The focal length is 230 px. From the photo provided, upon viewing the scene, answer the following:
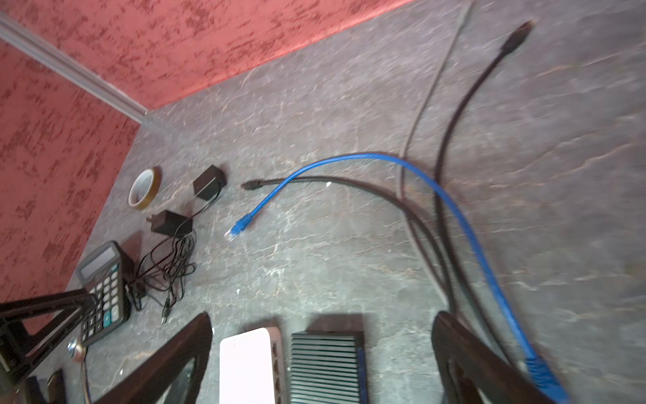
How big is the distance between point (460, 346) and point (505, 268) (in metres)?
0.159

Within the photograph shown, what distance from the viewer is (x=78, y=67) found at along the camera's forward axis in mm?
603

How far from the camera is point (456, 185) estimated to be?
231 mm

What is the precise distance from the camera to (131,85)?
2.138ft

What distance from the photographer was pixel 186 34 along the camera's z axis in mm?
484

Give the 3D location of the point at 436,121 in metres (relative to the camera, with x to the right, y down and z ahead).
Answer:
(0.137, -0.081, 0.265)

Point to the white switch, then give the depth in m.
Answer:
(250,367), 0.240 m

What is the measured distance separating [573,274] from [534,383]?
0.264ft

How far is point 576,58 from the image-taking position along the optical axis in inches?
8.74

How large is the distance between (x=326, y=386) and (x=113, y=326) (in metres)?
0.403

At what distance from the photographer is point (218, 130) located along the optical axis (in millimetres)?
476

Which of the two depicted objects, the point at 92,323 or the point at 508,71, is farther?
the point at 92,323

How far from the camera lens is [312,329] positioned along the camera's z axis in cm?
24.6

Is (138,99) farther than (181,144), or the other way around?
(138,99)

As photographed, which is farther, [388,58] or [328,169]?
[388,58]

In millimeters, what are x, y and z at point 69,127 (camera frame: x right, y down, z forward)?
(-662, -171, 600)

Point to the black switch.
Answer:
[325, 367]

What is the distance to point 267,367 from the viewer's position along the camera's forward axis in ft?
0.762

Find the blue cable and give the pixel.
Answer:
(349,159)

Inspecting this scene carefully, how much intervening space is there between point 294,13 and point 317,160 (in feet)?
0.933
